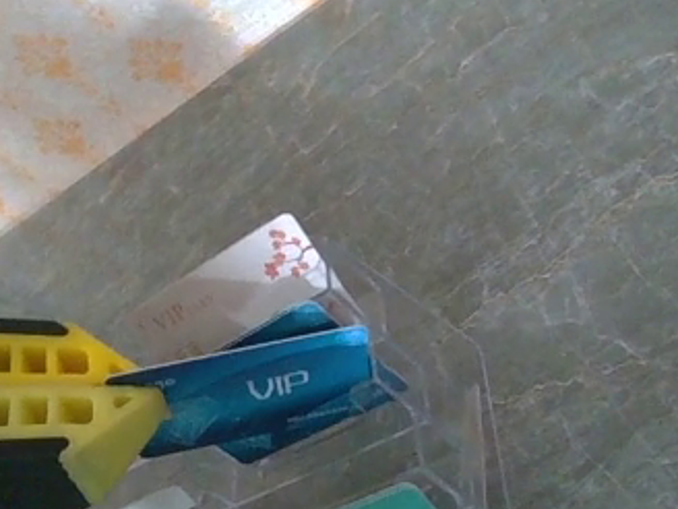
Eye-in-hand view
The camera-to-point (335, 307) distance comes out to 283 mm.
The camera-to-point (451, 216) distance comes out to 391 mm.
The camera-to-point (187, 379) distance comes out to 267 mm.
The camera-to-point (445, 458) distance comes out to 299 mm.
